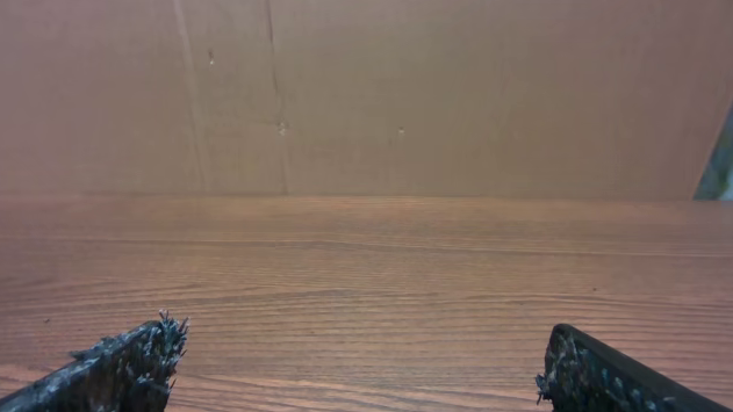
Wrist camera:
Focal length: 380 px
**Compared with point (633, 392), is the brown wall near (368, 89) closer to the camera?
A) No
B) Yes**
A)

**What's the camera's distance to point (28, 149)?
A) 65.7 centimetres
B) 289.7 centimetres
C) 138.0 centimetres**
A)

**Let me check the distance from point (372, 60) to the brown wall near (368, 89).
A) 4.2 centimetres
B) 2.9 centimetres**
A)

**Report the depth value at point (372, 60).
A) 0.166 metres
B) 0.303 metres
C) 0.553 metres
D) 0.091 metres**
C)

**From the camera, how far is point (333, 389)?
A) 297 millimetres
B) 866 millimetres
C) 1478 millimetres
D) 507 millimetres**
A)

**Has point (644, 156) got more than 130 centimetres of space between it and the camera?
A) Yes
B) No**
B)

